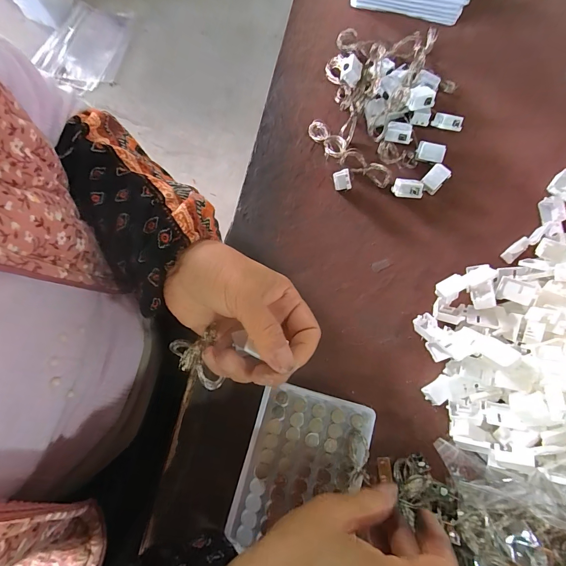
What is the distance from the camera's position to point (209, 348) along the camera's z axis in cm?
22.9

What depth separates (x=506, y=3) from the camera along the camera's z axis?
0.406m

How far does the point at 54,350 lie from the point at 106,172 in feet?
0.458

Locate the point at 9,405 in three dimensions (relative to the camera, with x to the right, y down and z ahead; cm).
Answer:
(-16.4, 7.4, 20.3)

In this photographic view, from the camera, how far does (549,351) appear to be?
268 mm

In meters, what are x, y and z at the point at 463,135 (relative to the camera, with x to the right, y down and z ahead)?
(0.194, -0.159, 0.363)

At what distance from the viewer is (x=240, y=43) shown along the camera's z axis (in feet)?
4.482

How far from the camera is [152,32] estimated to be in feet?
4.345

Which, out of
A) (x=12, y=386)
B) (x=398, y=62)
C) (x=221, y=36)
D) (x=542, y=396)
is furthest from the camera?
(x=221, y=36)

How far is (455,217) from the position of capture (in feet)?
1.162

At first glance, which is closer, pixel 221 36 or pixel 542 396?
pixel 542 396

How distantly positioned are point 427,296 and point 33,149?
0.331 meters

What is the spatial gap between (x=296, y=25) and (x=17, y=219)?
38.2 centimetres

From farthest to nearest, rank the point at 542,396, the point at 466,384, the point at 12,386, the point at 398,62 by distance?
the point at 398,62 → the point at 466,384 → the point at 542,396 → the point at 12,386

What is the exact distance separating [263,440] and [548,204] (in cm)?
37.1

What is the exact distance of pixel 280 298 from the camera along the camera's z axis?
0.248 m

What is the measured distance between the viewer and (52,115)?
0.876 feet

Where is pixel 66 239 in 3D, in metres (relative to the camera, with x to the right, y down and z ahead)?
(-0.144, -0.029, 0.225)

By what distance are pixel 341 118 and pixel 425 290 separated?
208 millimetres

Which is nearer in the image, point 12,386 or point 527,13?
point 12,386

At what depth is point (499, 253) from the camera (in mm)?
346

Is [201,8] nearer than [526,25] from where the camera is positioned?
No

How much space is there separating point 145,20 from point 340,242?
1504mm
